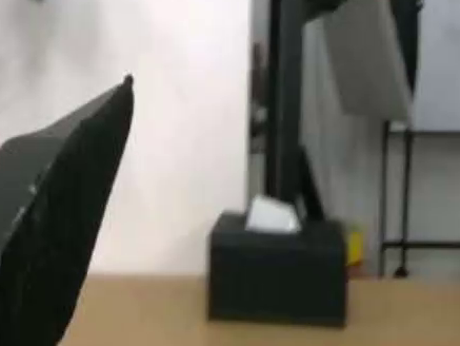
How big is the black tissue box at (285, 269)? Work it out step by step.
Actual size ~ 18.4 cm
Opposite edges: (210, 265), (346, 273)
Size in the image = sqrt((346 - 210)**2 + (273 - 265)**2) = 136 px
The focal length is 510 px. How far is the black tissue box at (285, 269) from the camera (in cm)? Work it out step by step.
Distance from the camera = focal length * actual size / size in the image = 510 * 18.4 / 136 = 69.0 cm
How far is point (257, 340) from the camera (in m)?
0.66
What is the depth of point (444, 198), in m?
2.97
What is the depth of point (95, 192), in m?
0.11
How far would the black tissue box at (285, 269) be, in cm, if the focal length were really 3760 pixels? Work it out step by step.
Distance from the camera = focal length * actual size / size in the image = 3760 * 18.4 / 136 = 508.7 cm
